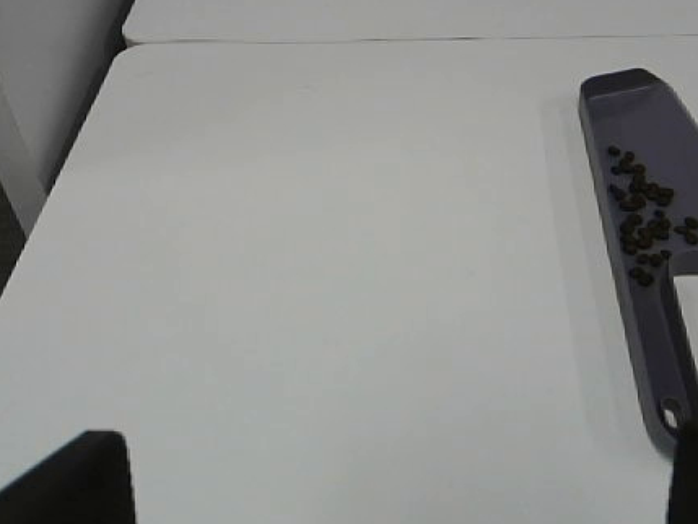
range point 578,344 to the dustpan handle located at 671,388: 0.058 meters
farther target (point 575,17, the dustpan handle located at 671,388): point 575,17
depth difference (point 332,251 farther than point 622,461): 0.123 meters
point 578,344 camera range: 0.468 meters
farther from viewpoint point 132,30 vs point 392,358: point 132,30
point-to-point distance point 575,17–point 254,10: 0.298 meters
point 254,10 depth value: 0.768 meters
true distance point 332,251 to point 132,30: 0.350 meters
